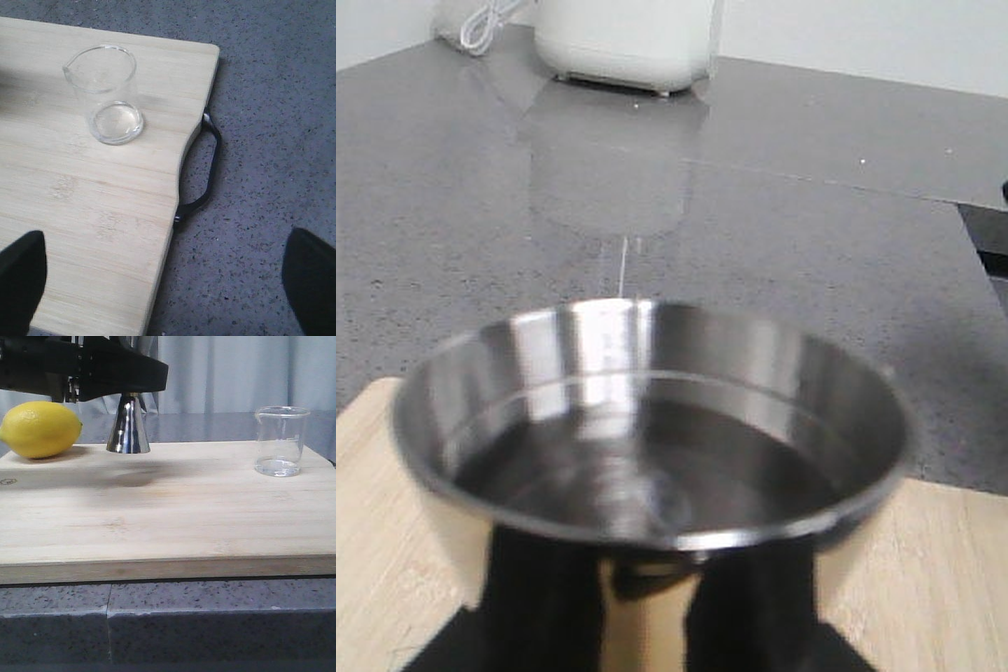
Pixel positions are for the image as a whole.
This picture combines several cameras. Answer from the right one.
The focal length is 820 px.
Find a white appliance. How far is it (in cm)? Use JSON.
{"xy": [625, 37], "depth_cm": 90.4}
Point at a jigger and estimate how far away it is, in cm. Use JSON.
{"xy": [646, 502], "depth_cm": 9.1}
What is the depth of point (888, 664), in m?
0.240
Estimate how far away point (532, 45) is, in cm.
113.7
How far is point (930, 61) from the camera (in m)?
1.228
